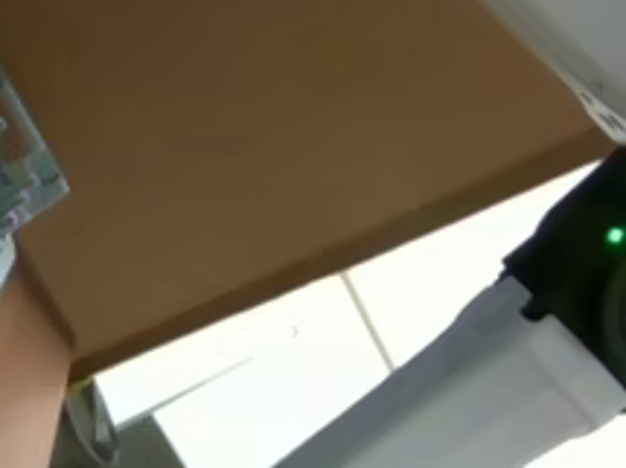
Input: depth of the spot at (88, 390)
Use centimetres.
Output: I'd say 254.0 cm.
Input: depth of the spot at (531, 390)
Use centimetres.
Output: I'd say 39.9 cm.
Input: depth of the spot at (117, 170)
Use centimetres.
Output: I'd say 88.8 cm.
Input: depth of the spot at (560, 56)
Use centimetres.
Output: I'd say 38.6 cm.
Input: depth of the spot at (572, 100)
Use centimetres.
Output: I'd say 93.1 cm.
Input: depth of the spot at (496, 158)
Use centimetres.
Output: I'd say 94.4 cm.
